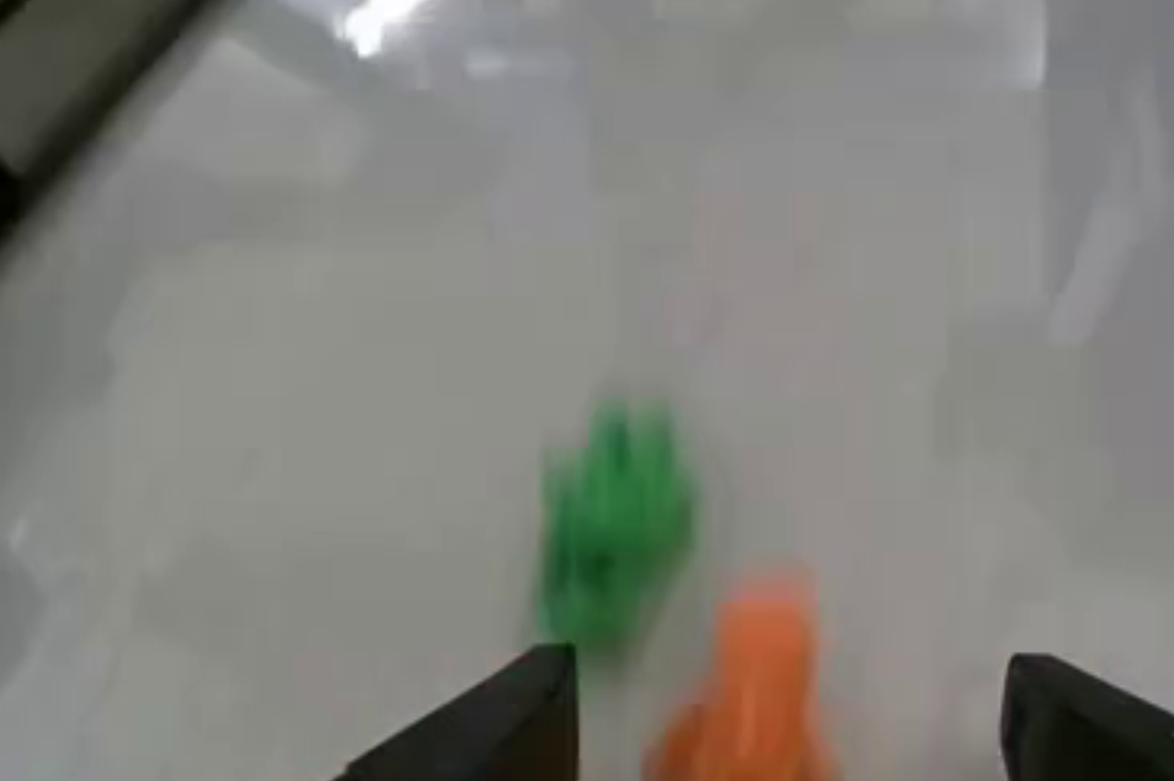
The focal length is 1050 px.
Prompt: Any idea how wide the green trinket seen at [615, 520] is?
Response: 2.1cm

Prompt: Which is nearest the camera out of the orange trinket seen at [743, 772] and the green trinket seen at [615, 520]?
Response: The orange trinket

